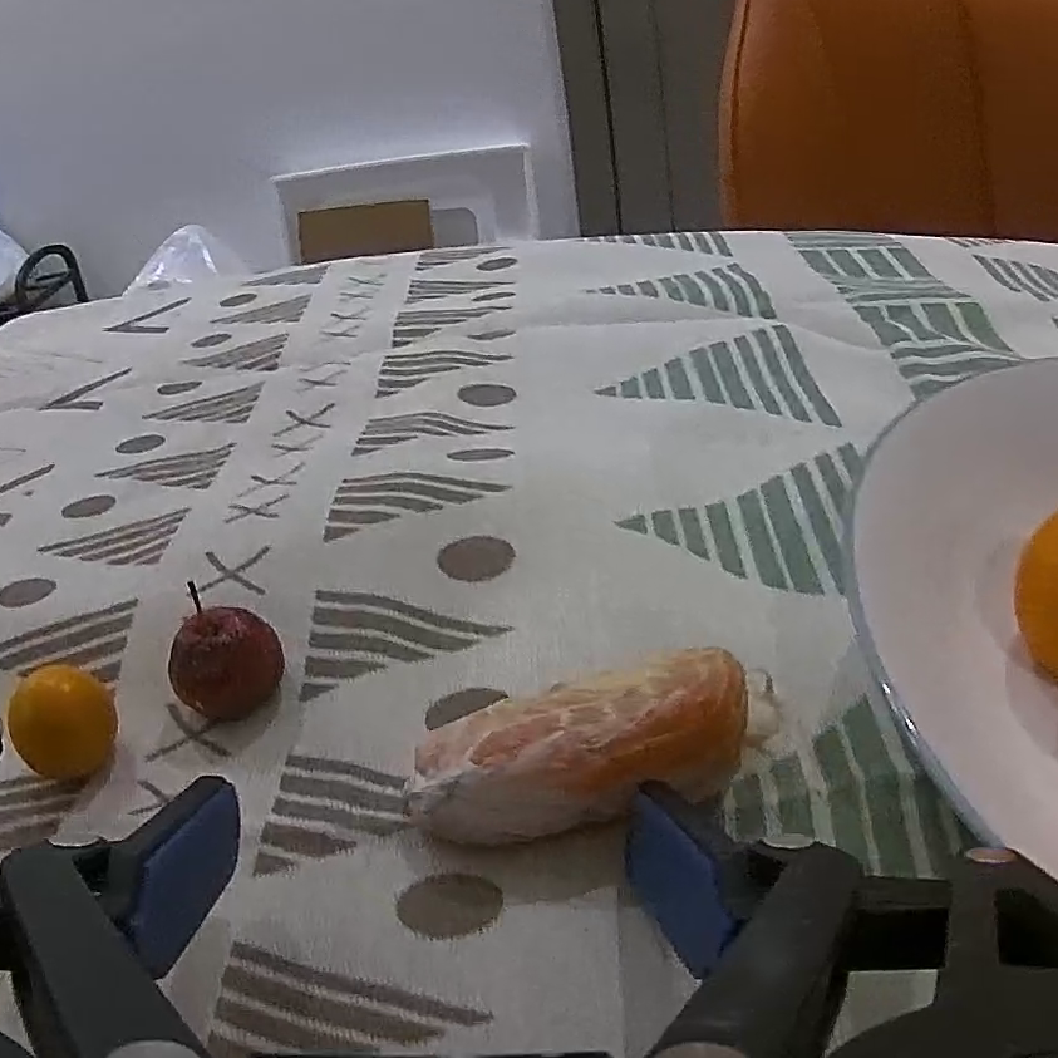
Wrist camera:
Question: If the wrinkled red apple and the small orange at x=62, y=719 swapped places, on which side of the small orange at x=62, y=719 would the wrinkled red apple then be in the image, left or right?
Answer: Left.

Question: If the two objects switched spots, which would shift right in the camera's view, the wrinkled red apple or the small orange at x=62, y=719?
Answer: The small orange.

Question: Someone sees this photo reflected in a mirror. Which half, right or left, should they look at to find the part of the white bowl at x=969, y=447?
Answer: Left.

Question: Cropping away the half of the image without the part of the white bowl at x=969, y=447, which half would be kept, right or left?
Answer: Right.

